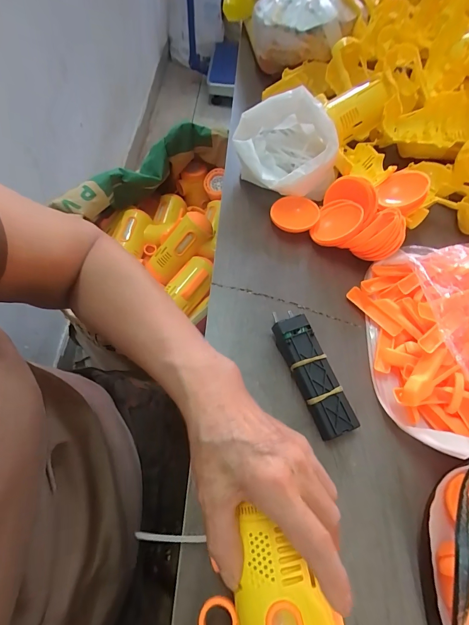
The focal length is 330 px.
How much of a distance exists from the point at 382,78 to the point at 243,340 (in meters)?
0.394

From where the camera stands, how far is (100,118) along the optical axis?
93.3 cm

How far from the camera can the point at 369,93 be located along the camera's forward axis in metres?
0.423

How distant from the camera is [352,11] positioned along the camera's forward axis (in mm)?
474

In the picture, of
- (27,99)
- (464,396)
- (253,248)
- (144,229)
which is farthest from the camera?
(27,99)

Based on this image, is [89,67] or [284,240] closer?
[284,240]

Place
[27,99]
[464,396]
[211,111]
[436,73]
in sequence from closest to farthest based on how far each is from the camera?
[464,396] → [436,73] → [27,99] → [211,111]

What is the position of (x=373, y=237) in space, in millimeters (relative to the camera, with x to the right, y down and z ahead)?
(139, -75, 328)

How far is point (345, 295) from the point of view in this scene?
346 mm

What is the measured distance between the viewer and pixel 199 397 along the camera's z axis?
0.221 m

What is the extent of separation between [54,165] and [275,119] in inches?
37.24

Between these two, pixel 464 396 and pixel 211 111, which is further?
pixel 211 111

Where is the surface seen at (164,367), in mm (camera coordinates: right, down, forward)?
(-51, 40, 237)

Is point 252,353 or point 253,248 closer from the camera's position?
point 252,353

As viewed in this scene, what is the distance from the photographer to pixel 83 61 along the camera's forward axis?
65.6 cm

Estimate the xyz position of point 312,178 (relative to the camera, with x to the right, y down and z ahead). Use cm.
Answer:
(8.9, -15.2, 37.2)

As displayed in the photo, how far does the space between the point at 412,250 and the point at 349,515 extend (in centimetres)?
26.3

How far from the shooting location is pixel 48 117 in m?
0.856

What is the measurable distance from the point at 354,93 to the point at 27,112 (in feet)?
2.698

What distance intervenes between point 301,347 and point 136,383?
245 millimetres

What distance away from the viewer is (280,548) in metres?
0.196

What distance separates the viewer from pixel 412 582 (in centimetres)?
24.1

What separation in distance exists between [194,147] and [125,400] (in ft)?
1.549
